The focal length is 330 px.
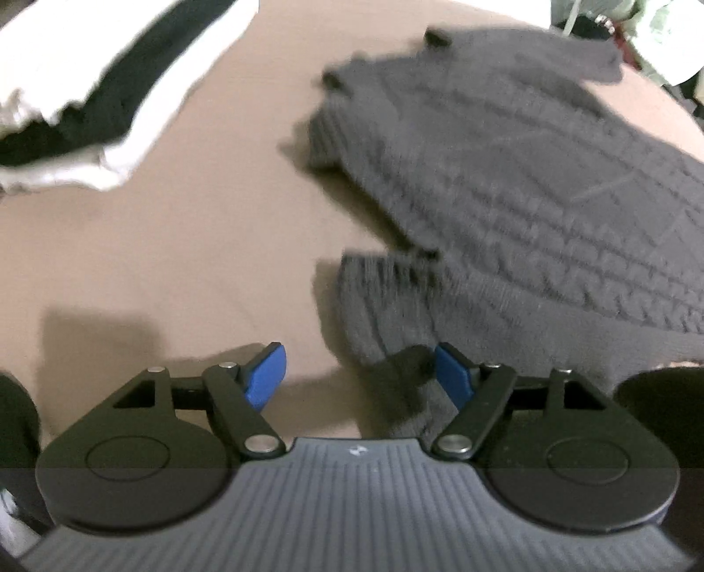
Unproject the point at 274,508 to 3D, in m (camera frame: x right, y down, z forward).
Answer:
(-0.015, 0.041, 0.049)

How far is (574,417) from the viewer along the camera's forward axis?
6.6 centimetres

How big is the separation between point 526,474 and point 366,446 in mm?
36

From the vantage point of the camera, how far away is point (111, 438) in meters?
0.055

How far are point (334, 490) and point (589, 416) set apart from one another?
6.6cm

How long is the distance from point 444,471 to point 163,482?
5.7 centimetres

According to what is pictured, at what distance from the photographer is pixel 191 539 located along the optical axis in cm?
3.8

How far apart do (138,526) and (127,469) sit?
0.021 meters

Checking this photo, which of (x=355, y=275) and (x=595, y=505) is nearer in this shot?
(x=595, y=505)

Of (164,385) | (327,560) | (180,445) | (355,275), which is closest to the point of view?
(327,560)

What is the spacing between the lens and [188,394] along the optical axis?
0.089 meters

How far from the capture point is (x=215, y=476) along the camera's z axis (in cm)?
5.3

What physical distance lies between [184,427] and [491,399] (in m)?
0.080

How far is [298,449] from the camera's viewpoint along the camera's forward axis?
65mm

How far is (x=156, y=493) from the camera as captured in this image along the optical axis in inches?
1.78

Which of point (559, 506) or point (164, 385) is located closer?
point (559, 506)

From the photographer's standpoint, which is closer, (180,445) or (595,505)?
(595,505)

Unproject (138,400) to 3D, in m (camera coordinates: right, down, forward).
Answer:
(-0.069, 0.035, 0.081)

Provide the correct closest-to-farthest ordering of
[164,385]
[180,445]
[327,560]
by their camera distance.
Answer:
[327,560] < [180,445] < [164,385]

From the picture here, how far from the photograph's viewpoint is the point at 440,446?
0.064m

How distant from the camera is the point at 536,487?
1.91 inches

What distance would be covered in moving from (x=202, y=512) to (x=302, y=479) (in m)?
0.021

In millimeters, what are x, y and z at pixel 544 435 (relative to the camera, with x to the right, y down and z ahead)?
(44, 35, 62)
